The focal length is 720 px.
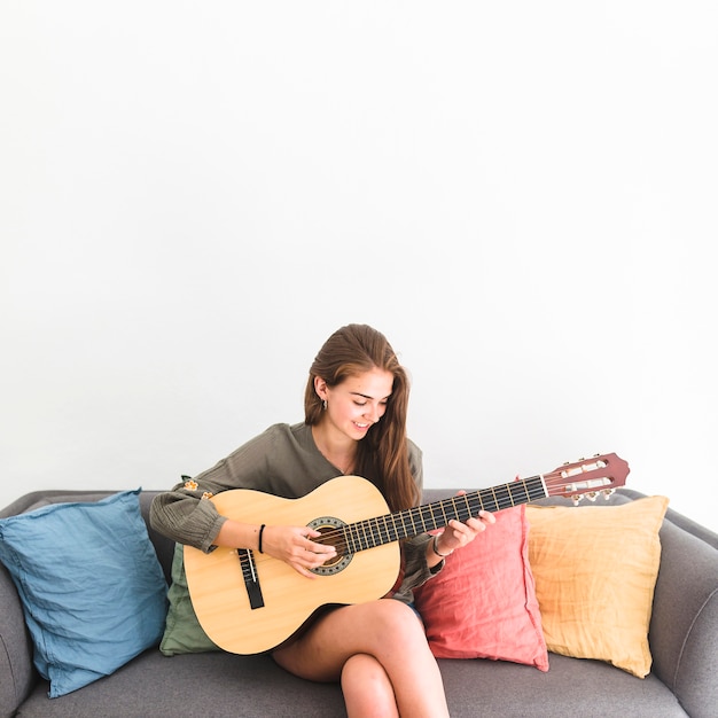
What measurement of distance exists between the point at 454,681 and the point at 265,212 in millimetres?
1498

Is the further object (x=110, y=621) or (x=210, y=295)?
(x=210, y=295)

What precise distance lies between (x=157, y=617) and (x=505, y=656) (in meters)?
0.93

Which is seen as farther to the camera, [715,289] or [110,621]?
[715,289]

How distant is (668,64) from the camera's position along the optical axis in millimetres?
2350

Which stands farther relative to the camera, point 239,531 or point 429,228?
point 429,228

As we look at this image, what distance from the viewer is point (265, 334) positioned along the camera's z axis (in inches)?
93.7

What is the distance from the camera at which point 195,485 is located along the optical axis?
5.93ft

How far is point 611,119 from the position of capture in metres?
2.36

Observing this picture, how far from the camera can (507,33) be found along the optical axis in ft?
7.60

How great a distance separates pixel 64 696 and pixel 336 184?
5.39ft

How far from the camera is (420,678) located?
1512mm

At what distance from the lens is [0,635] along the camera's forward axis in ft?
5.34

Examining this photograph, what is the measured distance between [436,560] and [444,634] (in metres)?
0.21

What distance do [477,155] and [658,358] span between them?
919mm

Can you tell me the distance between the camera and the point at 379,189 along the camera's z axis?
236 centimetres

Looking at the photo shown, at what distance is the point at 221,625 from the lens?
169 centimetres

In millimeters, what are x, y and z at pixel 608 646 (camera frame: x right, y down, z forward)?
(631, 727, 1813)

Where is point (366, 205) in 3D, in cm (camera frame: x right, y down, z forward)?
(2, -50, 236)

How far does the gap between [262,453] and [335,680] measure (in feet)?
1.93

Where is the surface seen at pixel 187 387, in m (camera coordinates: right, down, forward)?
(-0.57, 0.09, 2.38)
